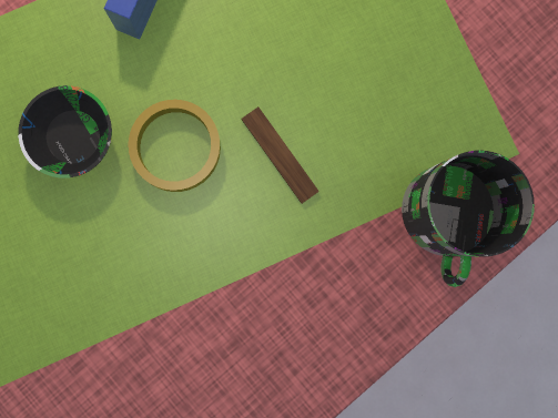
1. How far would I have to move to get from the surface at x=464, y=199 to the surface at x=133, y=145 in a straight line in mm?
347
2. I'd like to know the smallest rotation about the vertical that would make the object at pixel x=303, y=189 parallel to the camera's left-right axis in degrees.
55
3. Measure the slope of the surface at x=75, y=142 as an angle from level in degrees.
0
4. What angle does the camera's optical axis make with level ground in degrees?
86
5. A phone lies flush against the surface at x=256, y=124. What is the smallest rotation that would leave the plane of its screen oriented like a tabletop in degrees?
0
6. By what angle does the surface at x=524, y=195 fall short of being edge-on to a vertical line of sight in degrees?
0
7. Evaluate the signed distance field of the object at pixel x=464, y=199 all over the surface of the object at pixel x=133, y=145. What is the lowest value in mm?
198
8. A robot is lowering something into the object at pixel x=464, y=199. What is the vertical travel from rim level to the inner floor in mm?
107
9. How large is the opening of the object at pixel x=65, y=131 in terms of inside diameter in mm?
87
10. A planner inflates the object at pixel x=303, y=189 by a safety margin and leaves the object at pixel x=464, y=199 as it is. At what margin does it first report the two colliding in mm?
88
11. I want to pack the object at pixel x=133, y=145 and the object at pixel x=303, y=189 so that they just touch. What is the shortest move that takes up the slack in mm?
28
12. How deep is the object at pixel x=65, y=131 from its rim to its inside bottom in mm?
34
